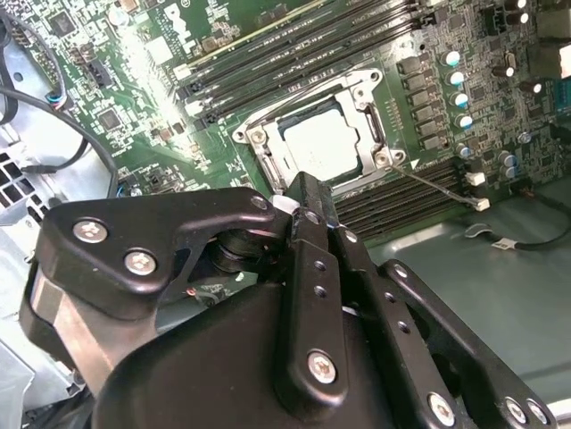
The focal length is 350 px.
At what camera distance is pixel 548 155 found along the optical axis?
0.807 feet

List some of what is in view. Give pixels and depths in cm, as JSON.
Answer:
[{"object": "thin lever", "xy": [427, 182], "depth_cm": 25.1}]

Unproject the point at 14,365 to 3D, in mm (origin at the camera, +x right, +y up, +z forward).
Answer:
(-171, -97, 221)

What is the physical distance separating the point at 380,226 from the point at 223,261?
0.185 metres

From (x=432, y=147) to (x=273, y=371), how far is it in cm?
21.2

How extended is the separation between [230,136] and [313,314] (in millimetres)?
186

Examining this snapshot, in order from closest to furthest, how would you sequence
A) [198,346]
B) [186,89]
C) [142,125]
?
[198,346], [186,89], [142,125]

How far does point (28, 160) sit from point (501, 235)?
339 millimetres

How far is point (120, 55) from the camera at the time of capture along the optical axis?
0.716ft

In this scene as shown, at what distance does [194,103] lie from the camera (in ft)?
0.700

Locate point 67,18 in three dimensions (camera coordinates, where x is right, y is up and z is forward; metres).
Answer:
(-0.130, 0.116, 0.209)

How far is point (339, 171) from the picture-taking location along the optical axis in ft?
0.796

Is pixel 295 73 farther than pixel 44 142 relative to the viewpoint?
No

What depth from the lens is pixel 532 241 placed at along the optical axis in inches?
8.63

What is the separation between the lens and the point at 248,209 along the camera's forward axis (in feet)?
0.353

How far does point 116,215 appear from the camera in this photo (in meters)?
0.078

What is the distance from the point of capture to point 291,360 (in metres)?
0.062

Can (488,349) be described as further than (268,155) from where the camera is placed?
No
